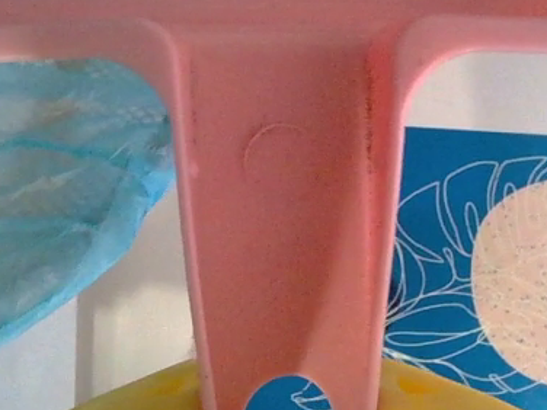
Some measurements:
**Question:** Please tell me whether point (82, 378) or point (234, 151) is farther from the camera. Reply in plain English.
**Answer:** Point (82, 378) is farther.

**Question:** More than 0.4 meters between the camera and point (434, 303)? Yes or no?
**Answer:** yes

**Question:** In this picture, how far from the camera is point (522, 237)? No need to be exact. Reply in plain English.
**Answer:** Its depth is about 0.64 meters.

**Question:** How far off is point (485, 21) from whoever took this picture? No need to be exact. Reply in plain English.
**Answer:** The camera is 0.06 meters from point (485, 21).

**Question:** Less than 0.16 meters between the lens and point (216, 176)? Yes or no?
**Answer:** yes

**Question:** Looking at this photo, what's the depth of point (326, 367)? No need to be exact. Reply in plain English.
**Answer:** 0.08 meters, roughly.

**Question:** Estimate the distance that separates point (82, 378) and point (522, 237). No need to be exact. Reply in plain English.
**Answer:** The distance is about 0.57 meters.

